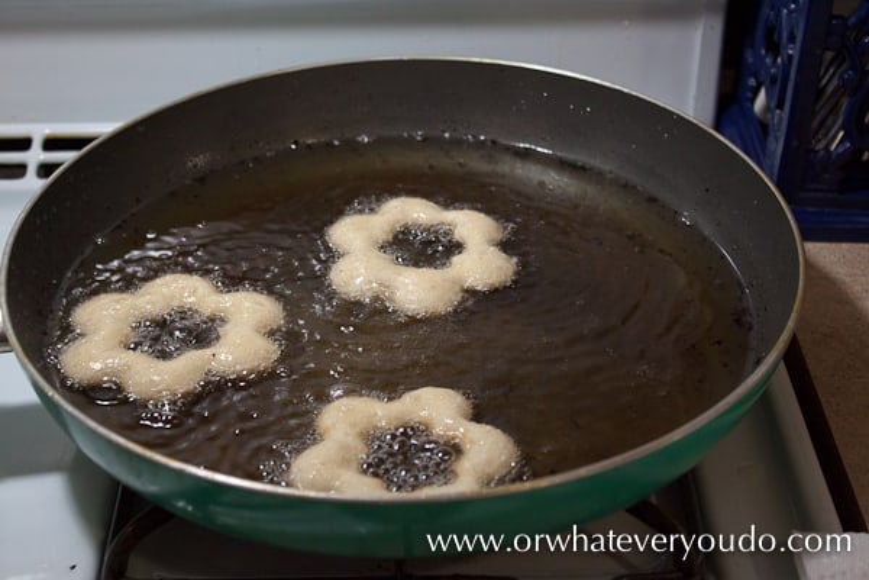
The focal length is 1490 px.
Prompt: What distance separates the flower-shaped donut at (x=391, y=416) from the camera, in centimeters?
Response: Roughly 57.0 centimeters from the viewpoint.

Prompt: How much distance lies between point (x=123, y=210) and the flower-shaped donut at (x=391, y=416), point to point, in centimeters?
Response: Best guess: 18.8 centimeters.

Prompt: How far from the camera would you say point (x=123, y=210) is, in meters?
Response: The camera is 0.681 meters from point (x=123, y=210).

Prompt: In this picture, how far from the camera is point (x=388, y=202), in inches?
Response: Point (x=388, y=202) sits about 27.2 inches away.

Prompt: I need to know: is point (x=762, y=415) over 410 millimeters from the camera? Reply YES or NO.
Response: YES

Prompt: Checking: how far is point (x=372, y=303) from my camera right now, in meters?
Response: I'd say 0.633 meters.

